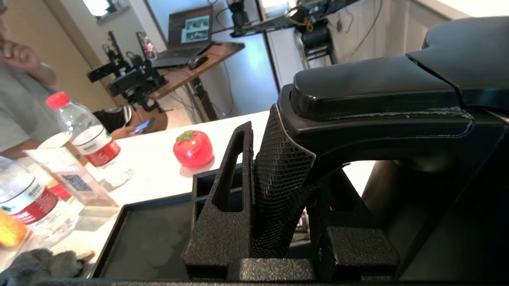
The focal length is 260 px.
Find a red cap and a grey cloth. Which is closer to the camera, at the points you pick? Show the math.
Red cap: pixel (57, 100), depth ≈ 44.9 cm
Grey cloth: pixel (29, 119), depth ≈ 86.7 cm
Comparison: 44.9 < 86.7
Closer to the camera: red cap
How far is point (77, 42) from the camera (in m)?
2.62
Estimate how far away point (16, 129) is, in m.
0.79
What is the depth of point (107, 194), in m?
0.46
